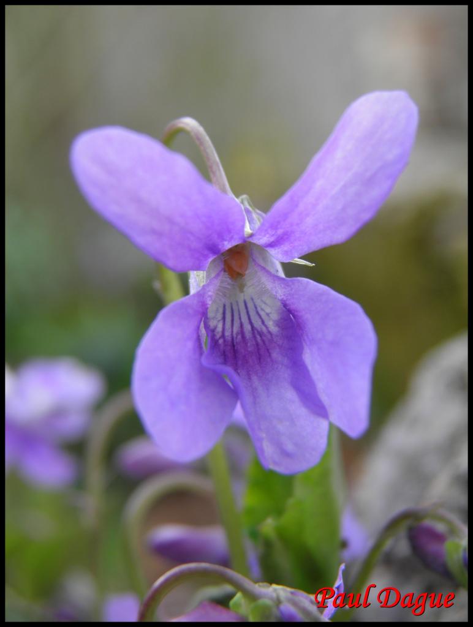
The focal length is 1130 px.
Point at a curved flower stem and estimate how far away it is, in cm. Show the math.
Pixel: (98, 470)
Endpoints: (98, 591), (111, 397)
Apparent span = sqrt((111 - 98)^2 + (591 - 397)^2) = 194 px
Real span: about 1.4 cm
Depth = focal length * real span / apparent span = 1130 * 1.4 / 194 = 8.2 cm
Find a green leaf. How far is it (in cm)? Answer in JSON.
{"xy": [297, 522], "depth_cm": 6.3}
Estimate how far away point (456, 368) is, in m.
0.092
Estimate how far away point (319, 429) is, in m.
0.055
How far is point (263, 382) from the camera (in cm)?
5.6
